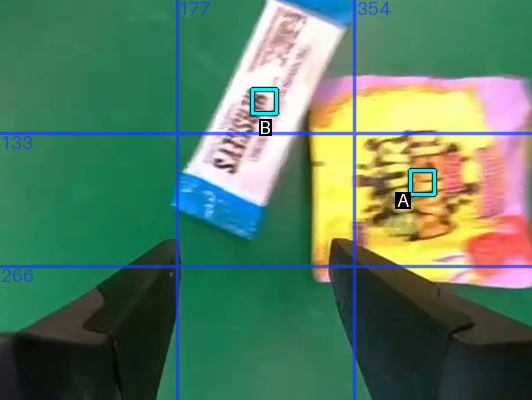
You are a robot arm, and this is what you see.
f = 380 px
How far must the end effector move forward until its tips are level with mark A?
33 millimeters

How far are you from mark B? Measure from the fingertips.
59 millimeters

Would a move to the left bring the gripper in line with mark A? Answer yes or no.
No

